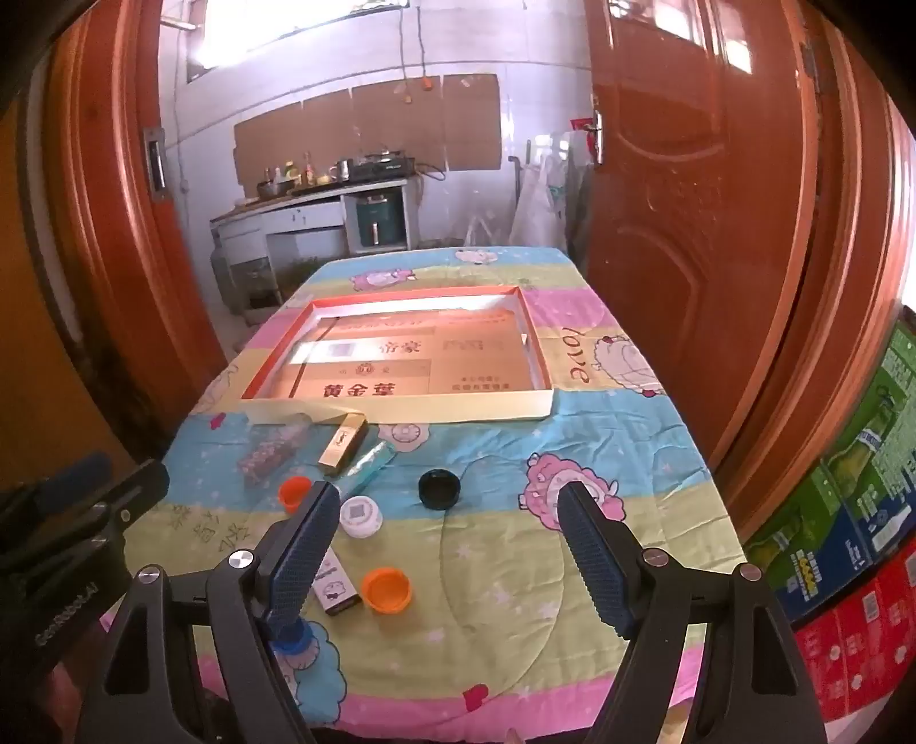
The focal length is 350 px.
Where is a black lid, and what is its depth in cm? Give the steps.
Location: (440, 486)
Edges: (418, 489), (460, 489)
Size in the image = 460 − 418 = 42 px
Physical size ≈ 3.0 cm
Distance = focal length × physical size ÷ size in the image = 350 × 3.0 ÷ 42 = 25.0 cm
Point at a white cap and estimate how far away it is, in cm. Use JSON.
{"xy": [360, 515], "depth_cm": 23.0}
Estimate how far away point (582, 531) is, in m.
0.089
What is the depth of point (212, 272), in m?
2.224
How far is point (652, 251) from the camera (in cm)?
69.7
